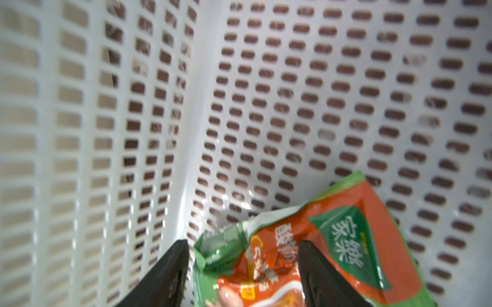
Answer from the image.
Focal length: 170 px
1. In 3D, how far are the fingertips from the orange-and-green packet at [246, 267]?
1.0 inches.
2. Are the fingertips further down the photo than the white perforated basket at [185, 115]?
Yes.
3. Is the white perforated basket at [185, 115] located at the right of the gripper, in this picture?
No.
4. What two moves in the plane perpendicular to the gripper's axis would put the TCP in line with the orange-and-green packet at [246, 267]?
Right: 0.1 inches, down: 1.0 inches.
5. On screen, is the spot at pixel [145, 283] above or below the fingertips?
Below.
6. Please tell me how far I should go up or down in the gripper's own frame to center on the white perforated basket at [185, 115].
Up: 2.1 inches.
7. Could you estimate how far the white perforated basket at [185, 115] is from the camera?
5.0 inches.
